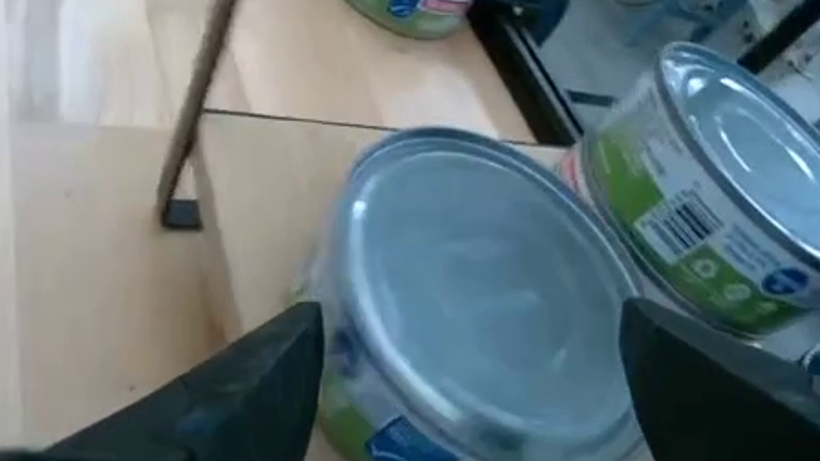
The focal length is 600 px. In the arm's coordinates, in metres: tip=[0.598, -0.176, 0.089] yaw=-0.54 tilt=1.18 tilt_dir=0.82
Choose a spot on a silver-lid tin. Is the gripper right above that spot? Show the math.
Silver-lid tin: pixel (476, 337)
Where the gripper would land: (449, 354)
Gap right in the picture ≈ 0.006 m
Gap up in the picture ≈ 0.005 m
Picture right, in the arm's axes = (cos(yaw), sin(yaw)) = (cos(-0.54), sin(-0.54)) = (0.858, -0.514)
Picture up, in the arm's axes = (-sin(yaw), cos(yaw)) = (0.514, 0.858)
Move = gap right × picture right + gap up × picture up = 0.006 × (0.858, -0.514) + 0.005 × (0.514, 0.858) = (0.008, 0.001) m
New position = tip + move = (0.598, -0.176) + (0.008, 0.001) = (0.606, -0.175) m
Length of the move = √(0.008² + 0.001²) = 0.008 m
Lined up (within 0.02 m)? 0.008 < 0.02, so yes
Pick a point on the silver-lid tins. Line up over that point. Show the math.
Silver-lid tins: pixel (742, 198)
Where the gripper would land: (449, 354)
Gap right in the picture ≈ 0.063 m
Gap up in the picture ≈ 0.043 m
Picture right, in the arm's axes = (cos(yaw), sin(yaw)) = (cos(-0.54), sin(-0.54)) = (0.858, -0.514)
Picture up, in the arm's axes = (-sin(yaw), cos(yaw)) = (0.514, 0.858)
Move = gap right × picture right + gap up × picture up = 0.063 × (0.858, -0.514) + 0.043 × (0.514, 0.858) = (0.076, 0.005) m
New position = tip + move = (0.598, -0.176) + (0.076, 0.005) = (0.674, -0.171) m
Length of the move = √(0.076² + 0.005²) = 0.076 m
Lined up already (within 0.02 m)? 0.076 ≥ 0.02, so no
